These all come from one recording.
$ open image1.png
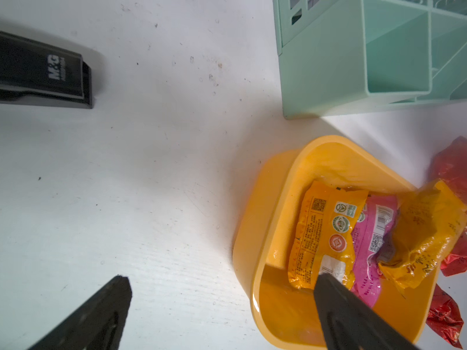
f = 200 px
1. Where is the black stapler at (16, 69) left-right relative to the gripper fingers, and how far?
11.5cm to the left.
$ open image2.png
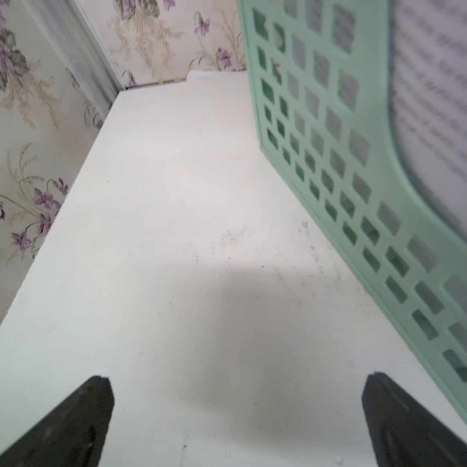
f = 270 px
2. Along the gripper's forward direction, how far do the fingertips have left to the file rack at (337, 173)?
8.7cm.
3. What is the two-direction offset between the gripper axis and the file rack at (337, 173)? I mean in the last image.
5.5cm to the right / 4.9cm up.
